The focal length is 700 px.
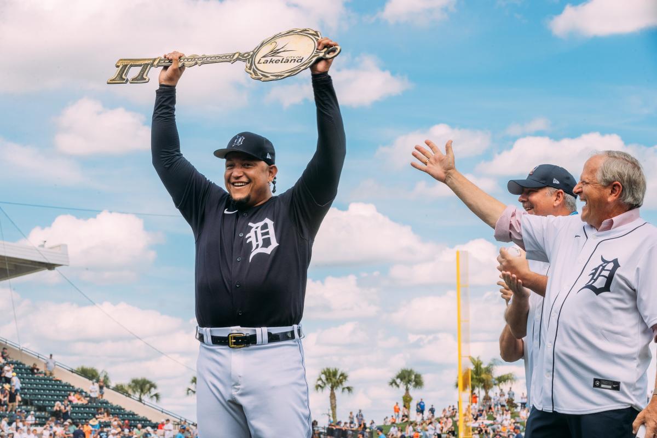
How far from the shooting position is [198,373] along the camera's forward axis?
363 centimetres

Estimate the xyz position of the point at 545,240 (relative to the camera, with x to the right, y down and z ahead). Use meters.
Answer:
(1.10, 0.11, 3.56)

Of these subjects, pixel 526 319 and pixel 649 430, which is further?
pixel 526 319

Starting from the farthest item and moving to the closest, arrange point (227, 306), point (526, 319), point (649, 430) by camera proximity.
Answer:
point (526, 319)
point (227, 306)
point (649, 430)

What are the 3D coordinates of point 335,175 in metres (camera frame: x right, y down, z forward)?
(0.04, -0.22, 3.62)

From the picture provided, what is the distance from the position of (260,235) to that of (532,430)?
1.71 m

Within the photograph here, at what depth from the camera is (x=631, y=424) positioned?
3.08m

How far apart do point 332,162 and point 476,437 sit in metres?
26.4

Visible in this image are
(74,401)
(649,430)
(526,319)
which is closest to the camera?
(649,430)

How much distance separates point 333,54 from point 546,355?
183 cm

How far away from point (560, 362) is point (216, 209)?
196 centimetres

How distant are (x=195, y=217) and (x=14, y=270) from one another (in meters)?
36.9

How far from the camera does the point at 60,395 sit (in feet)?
103

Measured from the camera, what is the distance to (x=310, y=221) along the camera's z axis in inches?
147

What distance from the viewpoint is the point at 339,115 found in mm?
3660

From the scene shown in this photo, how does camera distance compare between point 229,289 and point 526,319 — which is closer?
point 229,289

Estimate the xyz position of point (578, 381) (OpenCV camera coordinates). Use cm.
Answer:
(113, 74, 317)

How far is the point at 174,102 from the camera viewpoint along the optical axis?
4.16m

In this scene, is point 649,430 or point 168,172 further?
point 168,172

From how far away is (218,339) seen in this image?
3.54 metres

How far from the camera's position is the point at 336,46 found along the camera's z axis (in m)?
3.65

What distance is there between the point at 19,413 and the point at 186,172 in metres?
25.7

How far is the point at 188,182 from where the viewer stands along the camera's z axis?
13.2 feet
